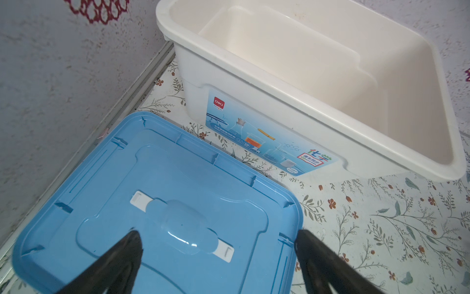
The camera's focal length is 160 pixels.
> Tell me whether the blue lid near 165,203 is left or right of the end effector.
left
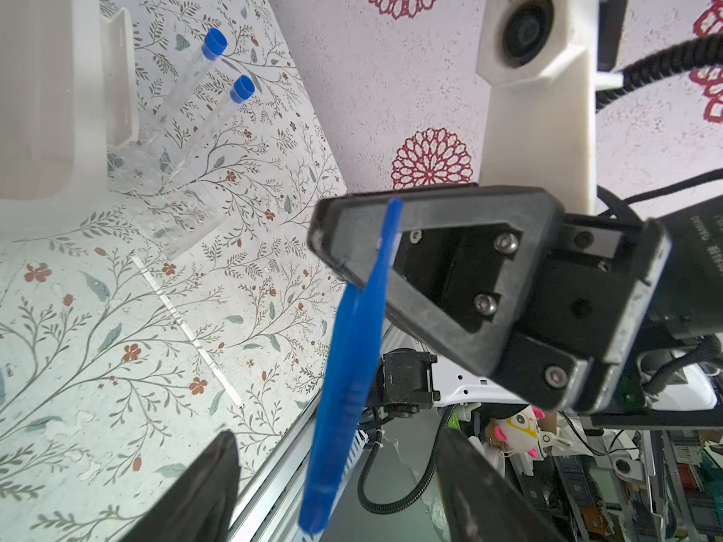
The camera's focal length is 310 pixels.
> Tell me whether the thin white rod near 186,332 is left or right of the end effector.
left
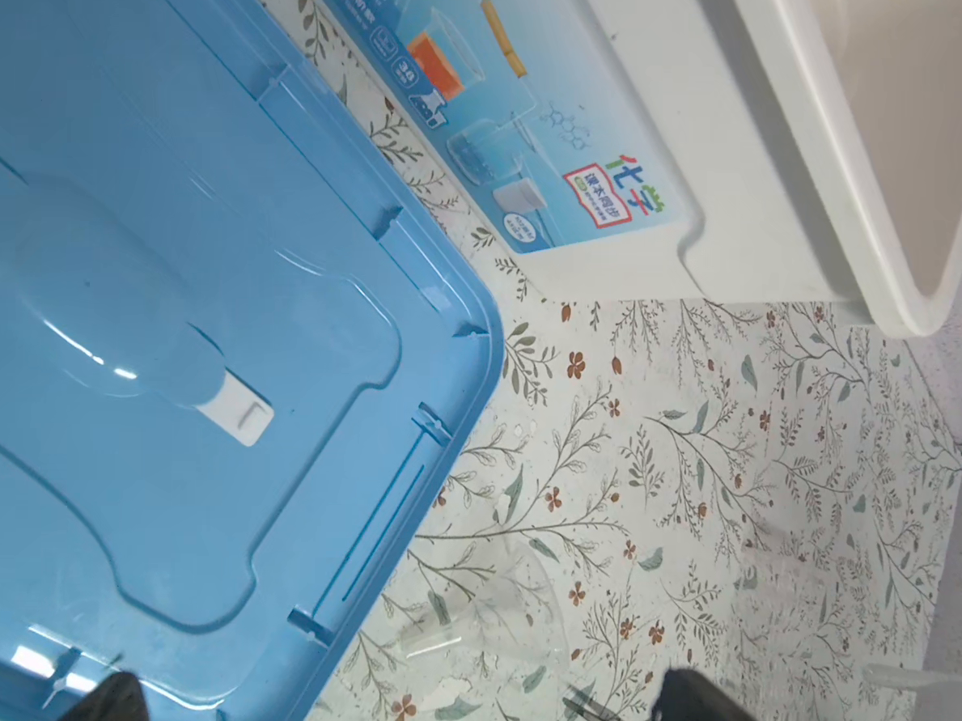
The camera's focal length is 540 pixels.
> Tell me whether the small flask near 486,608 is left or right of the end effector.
right
